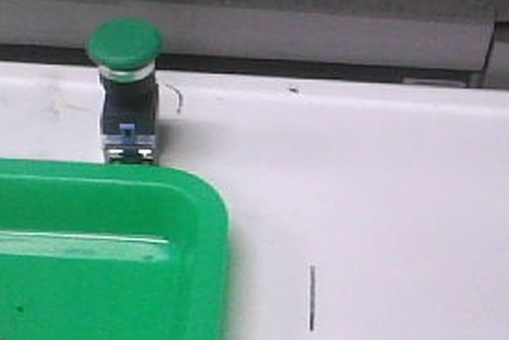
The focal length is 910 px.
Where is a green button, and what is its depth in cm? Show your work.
Position in the image: (122, 45)
Opposite edges: (87, 45), (161, 45)
Size in the image = 161 − 87 = 74 px
Real size ≈ 3.7 cm
Depth = focal length × real size ÷ size in the image = 910 × 3.7 ÷ 74 = 45.5 cm
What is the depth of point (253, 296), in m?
0.435
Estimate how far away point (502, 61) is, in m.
0.552
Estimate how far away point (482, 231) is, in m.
0.471
